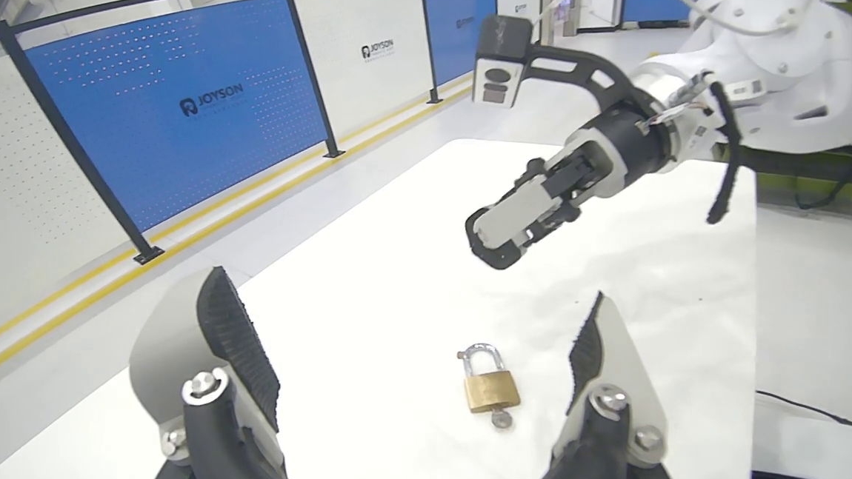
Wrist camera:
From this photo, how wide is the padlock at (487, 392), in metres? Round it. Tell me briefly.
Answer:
Something like 0.04m.
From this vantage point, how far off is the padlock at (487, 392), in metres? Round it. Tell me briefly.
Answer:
I'd say 0.32m.
